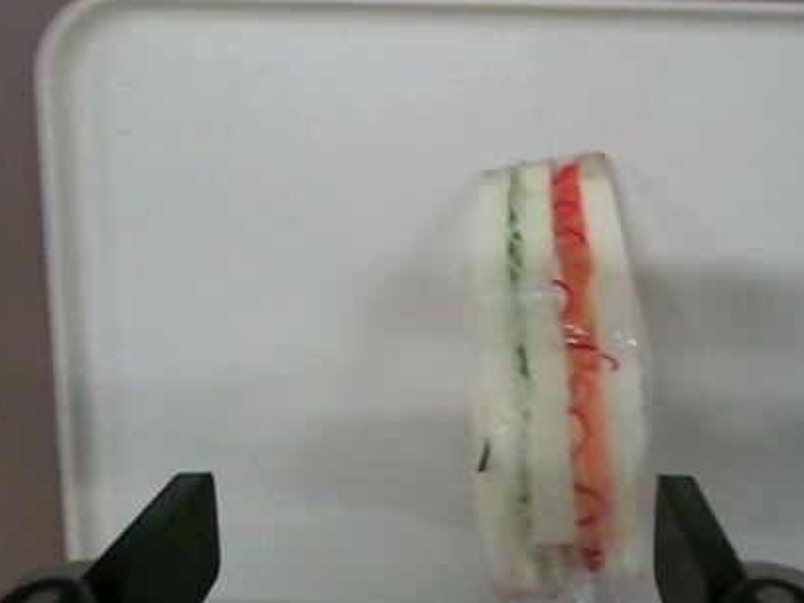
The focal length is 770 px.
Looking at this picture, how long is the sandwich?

14.4cm

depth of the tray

30.0cm

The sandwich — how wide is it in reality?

5.1cm

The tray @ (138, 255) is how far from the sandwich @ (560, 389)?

18.2cm

